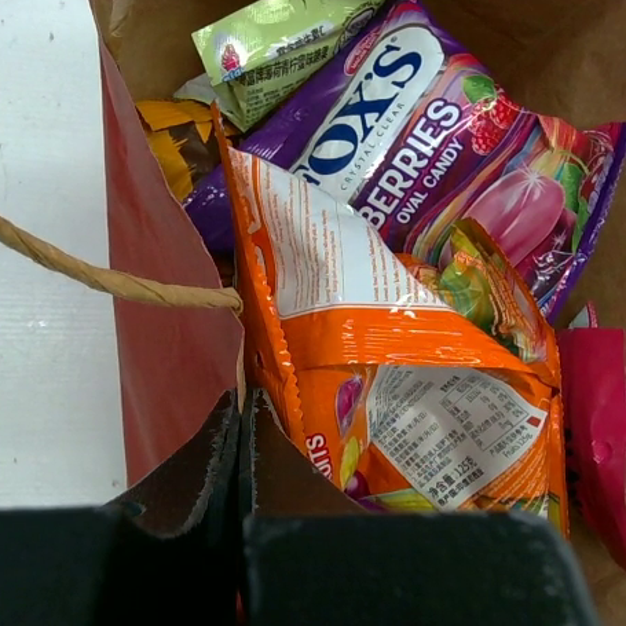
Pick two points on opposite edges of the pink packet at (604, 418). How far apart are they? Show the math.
Real span: about 8.5 cm
Opposite edges: (598, 326), (615, 560)
Apparent span = sqrt((615 - 598)^2 + (560 - 326)^2) = 235 px
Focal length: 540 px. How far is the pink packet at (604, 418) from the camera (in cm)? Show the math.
Depth = focal length * real span / apparent span = 540 * 8.5 / 235 = 19.5 cm
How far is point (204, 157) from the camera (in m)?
0.223
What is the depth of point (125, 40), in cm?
20.2
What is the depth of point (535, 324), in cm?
18.2
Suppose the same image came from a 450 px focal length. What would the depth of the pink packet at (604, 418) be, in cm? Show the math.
Depth = focal length * real span / apparent span = 450 * 8.5 / 235 = 16.3 cm
